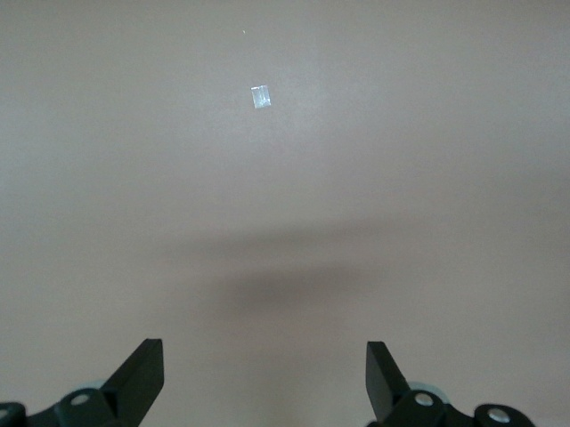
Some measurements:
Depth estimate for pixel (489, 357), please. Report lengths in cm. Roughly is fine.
Somewhere near 58 centimeters.

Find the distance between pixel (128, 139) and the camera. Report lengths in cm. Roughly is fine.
Close to 51 centimeters.

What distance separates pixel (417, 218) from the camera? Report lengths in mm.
I'd estimate 538 millimeters.

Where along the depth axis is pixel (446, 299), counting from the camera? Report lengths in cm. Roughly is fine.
About 56 centimeters from the camera.

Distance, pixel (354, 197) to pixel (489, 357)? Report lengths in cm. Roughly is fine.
Just about 36 centimeters.

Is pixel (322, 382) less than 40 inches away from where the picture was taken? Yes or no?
yes

